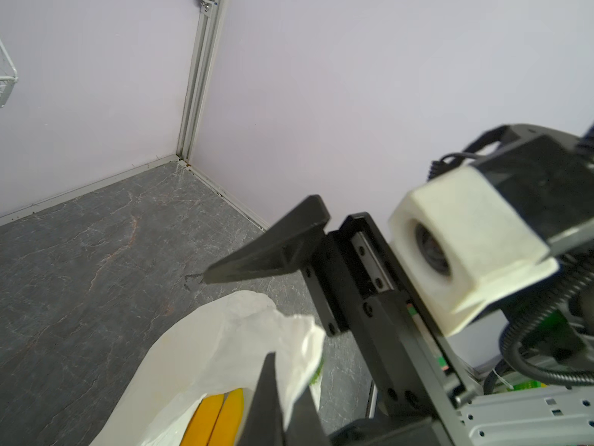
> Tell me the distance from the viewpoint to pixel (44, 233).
Approximately 0.427 meters.
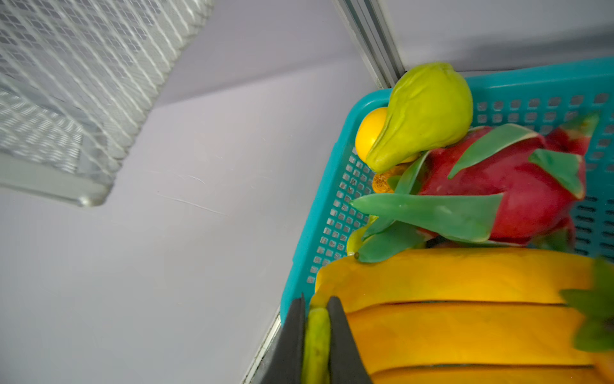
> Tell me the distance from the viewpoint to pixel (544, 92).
Approximately 0.157 meters.
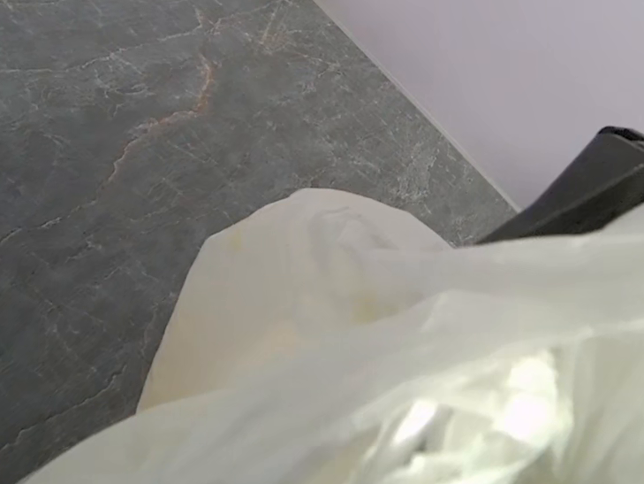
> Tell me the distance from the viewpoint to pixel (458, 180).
Approximately 0.643 meters.
